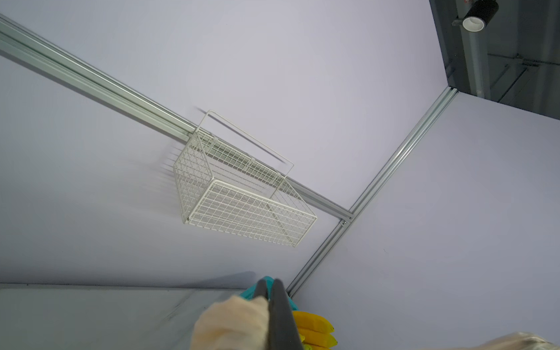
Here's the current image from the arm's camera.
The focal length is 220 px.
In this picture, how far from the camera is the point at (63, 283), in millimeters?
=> Its depth is about 451 millimetres.
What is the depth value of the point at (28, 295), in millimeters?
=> Somewhere near 393 millimetres.
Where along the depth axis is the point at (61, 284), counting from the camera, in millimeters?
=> 450 millimetres or so.
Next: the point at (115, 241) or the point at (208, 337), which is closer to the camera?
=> The point at (208, 337) is in front.
